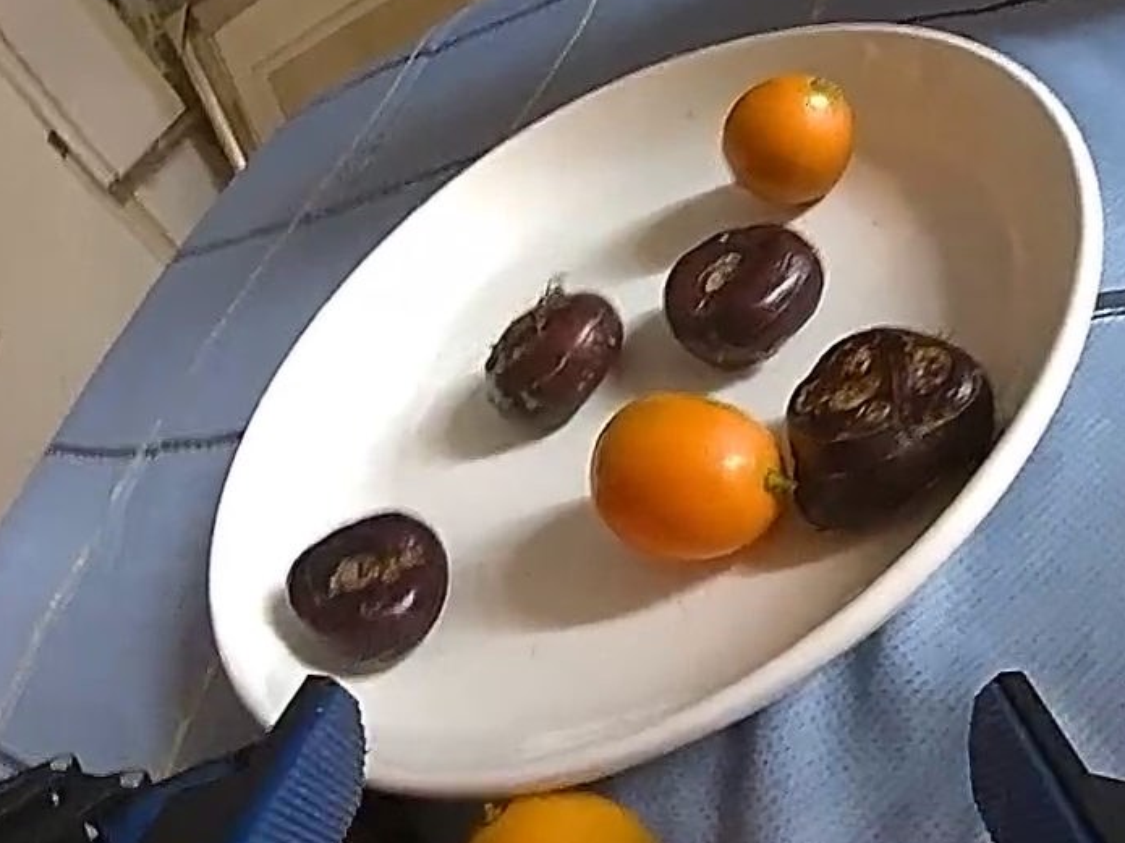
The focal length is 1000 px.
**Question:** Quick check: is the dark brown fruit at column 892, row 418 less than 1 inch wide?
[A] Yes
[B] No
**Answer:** B

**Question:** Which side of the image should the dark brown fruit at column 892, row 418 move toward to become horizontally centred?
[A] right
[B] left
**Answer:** B

